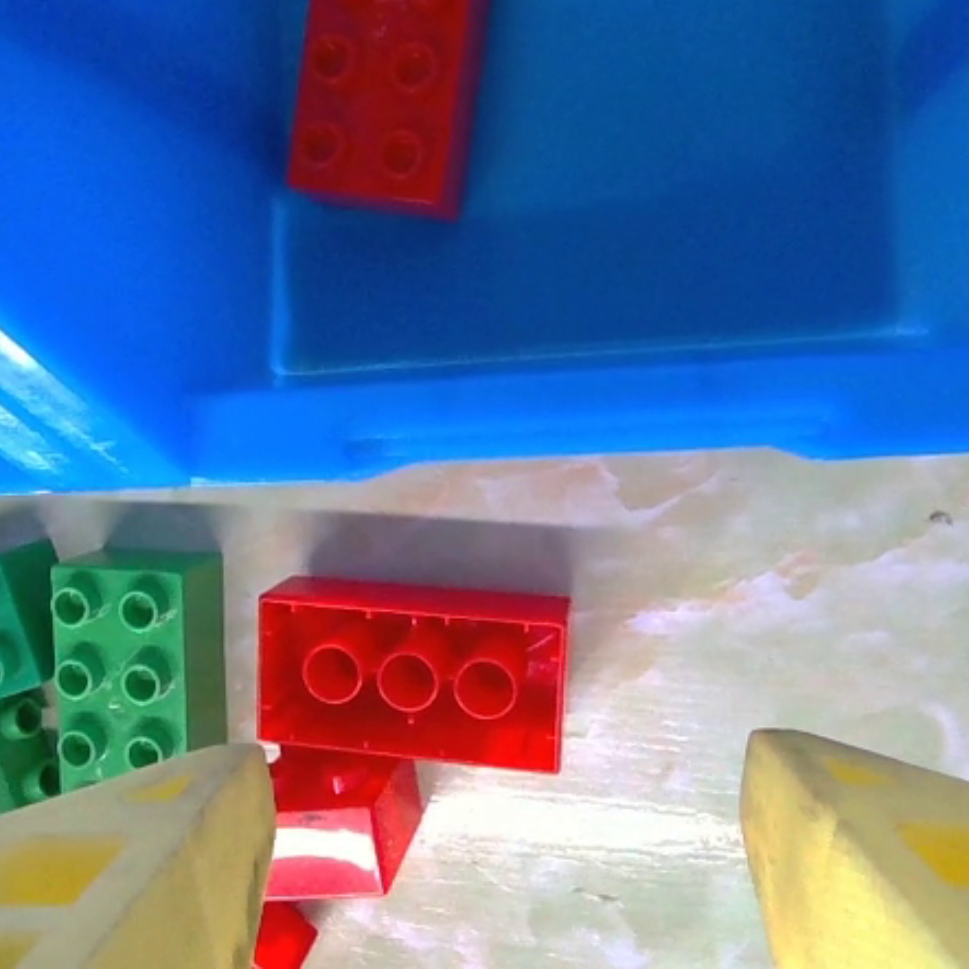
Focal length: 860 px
(1) Is the arm lined up on the red brick at (413, 674), give or take 2 centimetres?
[A] No
[B] Yes
Solution: A
(2) The red brick at (413, 674): still ahead of the fingertips after they advance 10 centimetres in the direction they face?
[A] Yes
[B] No
Solution: B
